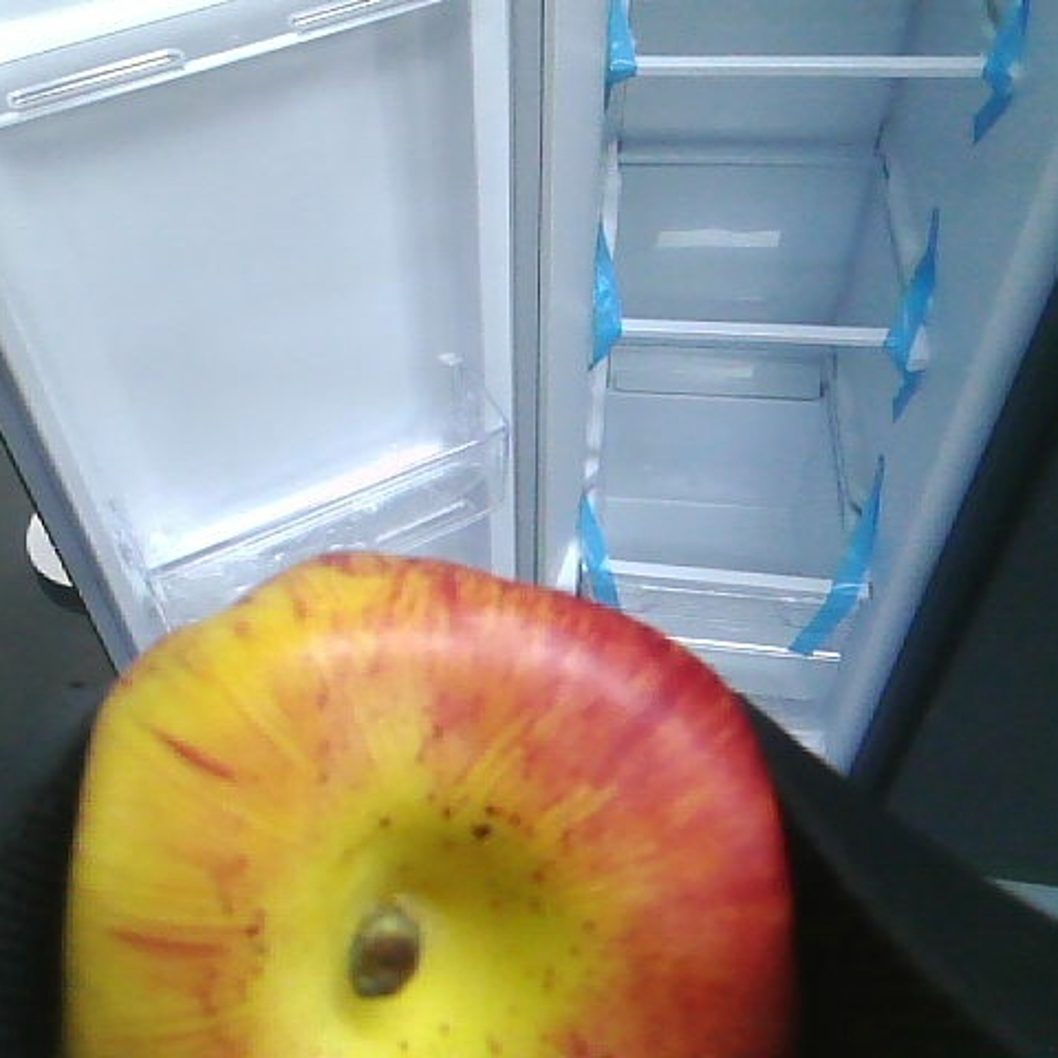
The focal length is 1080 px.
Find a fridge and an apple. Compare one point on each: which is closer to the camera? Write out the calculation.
Fridge: at (450, 292), depth ≈ 74.9 cm
Apple: at (417, 805), depth ≈ 8.8 cm
Compare the depths: 8.8 < 74.9
Closer to the camera: apple
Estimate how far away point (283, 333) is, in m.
0.715
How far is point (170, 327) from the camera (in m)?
0.669
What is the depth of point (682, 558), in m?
1.433
